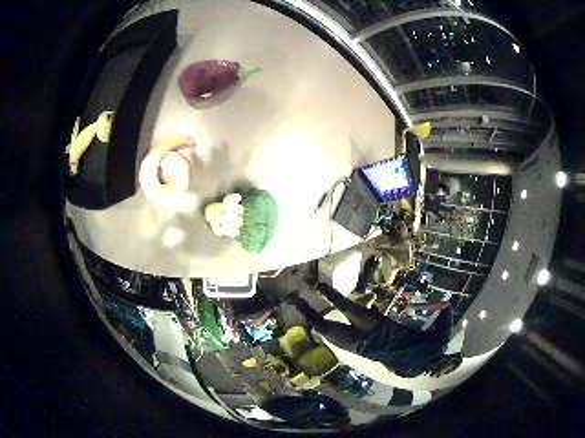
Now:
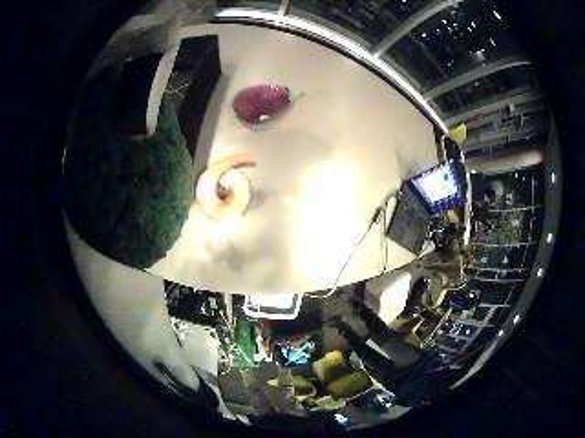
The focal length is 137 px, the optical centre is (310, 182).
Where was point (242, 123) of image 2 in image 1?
[186, 100]
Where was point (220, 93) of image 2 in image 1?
[171, 67]
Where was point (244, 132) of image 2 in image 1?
[188, 110]
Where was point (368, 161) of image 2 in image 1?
[319, 146]
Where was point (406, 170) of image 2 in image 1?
[360, 157]
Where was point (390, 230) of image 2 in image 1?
[336, 215]
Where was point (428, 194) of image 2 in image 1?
[378, 183]
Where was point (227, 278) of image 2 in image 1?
[176, 262]
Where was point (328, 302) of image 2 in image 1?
[282, 280]
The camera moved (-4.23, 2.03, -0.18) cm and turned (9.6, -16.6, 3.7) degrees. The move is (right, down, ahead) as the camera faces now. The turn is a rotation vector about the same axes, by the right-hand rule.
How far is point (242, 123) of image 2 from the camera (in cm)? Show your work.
Same point in image 1: (186, 100)
Lens distortion: too large to triangulate
Estimated depth: about 31.5 cm
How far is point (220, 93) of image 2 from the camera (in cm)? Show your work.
Same point in image 1: (171, 67)
Lens distortion: too large to triangulate
Estimated depth: about 29.2 cm
